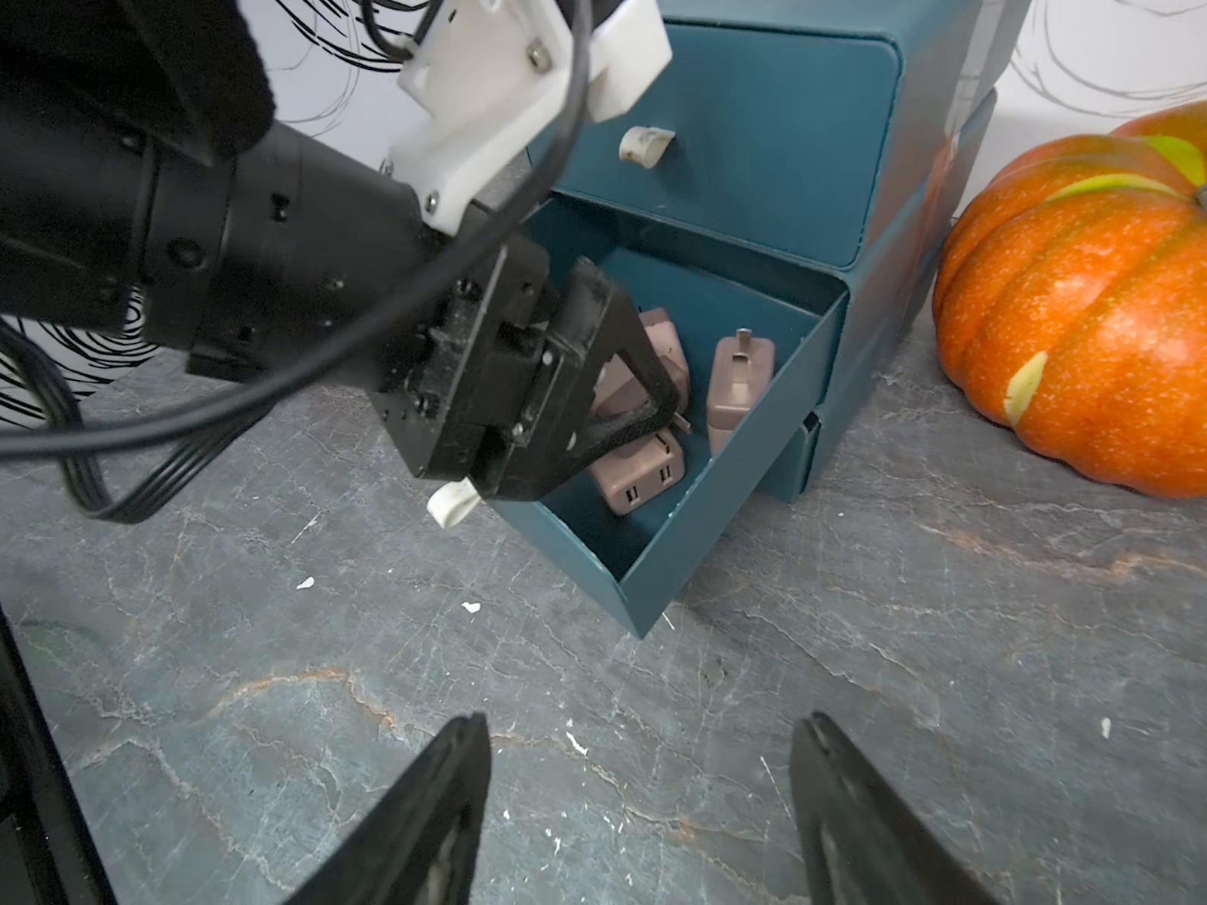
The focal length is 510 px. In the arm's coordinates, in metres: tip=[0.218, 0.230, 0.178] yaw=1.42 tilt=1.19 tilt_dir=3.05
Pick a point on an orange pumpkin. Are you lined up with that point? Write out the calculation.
Orange pumpkin: at (1159, 284)
Spot straight below the gripper: (697, 846)
Gap right in the image ≈ 0.225 m
Gap up in the image ≈ 0.177 m
Image right, in the arm's axes = (cos(yaw), sin(yaw)) = (cos(1.42), sin(1.42)) = (0.150, 0.989)
Image up, in the arm's axes = (-sin(yaw), cos(yaw)) = (-0.989, 0.150)
Move = gap right × image right + gap up × image up = 0.225 × (0.150, 0.989) + 0.177 × (-0.989, 0.150) = (-0.141, 0.249) m
Goal = tip + move = (0.218, 0.230) + (-0.141, 0.249) = (0.077, 0.479) m
Distance to move = √((-0.141)² + 0.249²) = 0.286 m
Lined up (within 0.02 m)? 0.286 ≥ 0.02, so no
